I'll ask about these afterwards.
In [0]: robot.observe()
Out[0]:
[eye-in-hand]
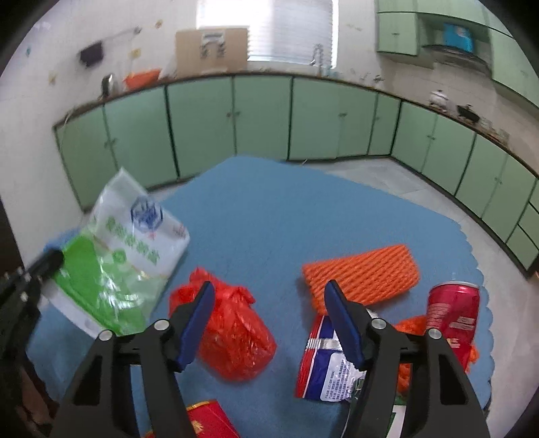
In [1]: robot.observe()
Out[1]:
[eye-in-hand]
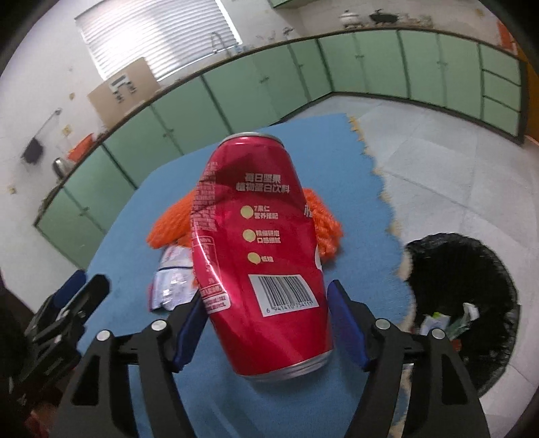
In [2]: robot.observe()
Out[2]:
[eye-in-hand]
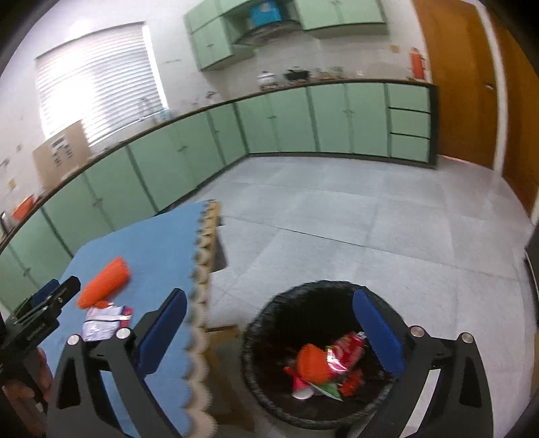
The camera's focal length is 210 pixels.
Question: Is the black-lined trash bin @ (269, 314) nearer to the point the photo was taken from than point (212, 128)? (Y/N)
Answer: Y

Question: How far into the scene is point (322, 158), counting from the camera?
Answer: approx. 1.88 m

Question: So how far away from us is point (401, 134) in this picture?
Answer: approx. 1.34 m

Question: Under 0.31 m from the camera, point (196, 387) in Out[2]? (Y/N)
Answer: Y

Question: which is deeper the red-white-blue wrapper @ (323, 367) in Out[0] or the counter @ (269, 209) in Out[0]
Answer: the counter

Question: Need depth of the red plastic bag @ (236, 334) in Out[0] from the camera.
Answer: approx. 0.12 m

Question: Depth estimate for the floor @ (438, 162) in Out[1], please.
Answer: approx. 0.78 m

